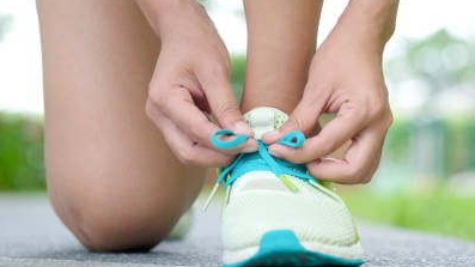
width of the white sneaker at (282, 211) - 0.100 metres.
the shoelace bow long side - 0.063 metres.
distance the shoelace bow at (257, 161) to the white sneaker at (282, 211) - 0.051 metres.
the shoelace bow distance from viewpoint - 0.842 metres.
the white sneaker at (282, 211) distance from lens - 0.808 metres.
